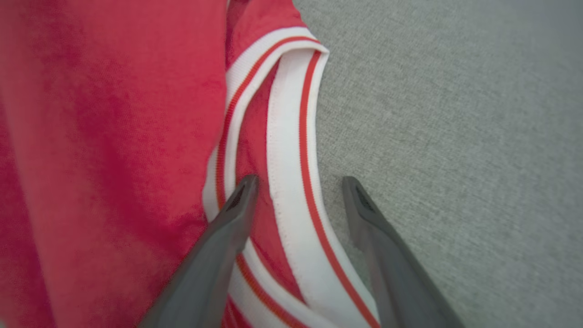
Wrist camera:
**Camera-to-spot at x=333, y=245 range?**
3.4 inches

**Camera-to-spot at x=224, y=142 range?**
3.8 inches

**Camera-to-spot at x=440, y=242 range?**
3.5 inches

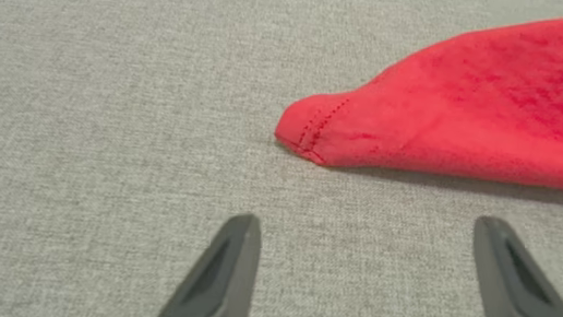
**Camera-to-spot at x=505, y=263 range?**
3.4 inches

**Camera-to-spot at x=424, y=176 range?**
7.5 inches

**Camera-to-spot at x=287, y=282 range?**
6.2 inches

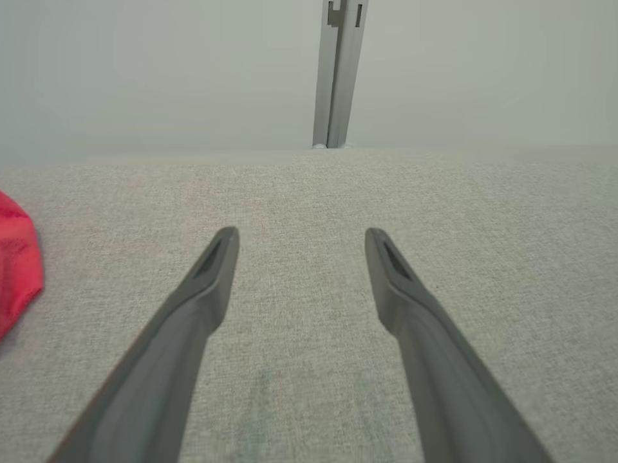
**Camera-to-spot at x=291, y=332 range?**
6.7 inches

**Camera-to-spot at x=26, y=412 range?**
5.1 inches

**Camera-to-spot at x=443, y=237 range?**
9.4 inches

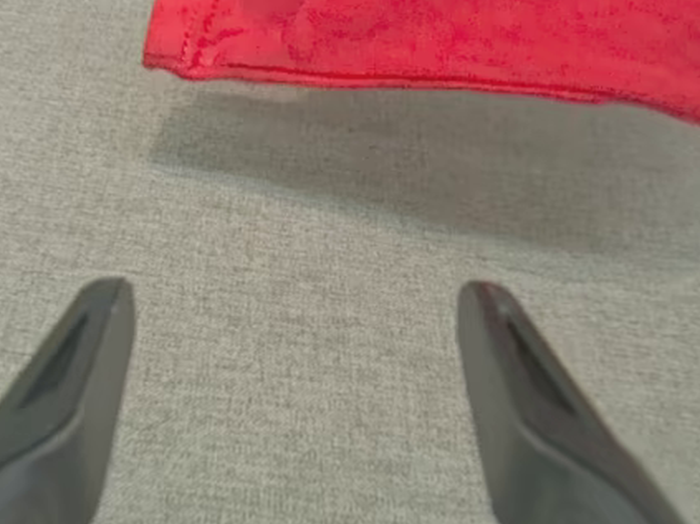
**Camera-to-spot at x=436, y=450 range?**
7.3 inches

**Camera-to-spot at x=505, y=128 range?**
11.1 inches

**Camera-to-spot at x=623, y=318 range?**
8.9 inches

